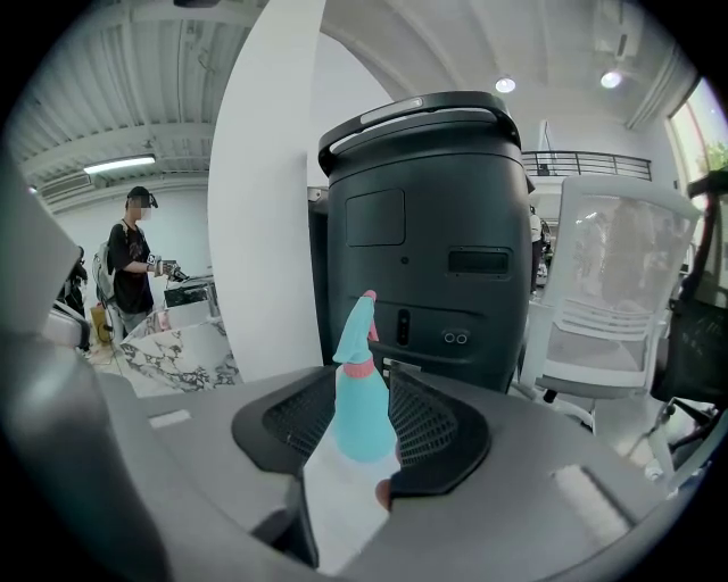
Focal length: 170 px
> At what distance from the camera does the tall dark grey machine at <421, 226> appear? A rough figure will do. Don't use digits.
Thirty-two centimetres
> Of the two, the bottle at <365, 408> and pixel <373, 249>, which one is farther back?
Pixel <373, 249>
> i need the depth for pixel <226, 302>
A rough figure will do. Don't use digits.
Thirty-one centimetres
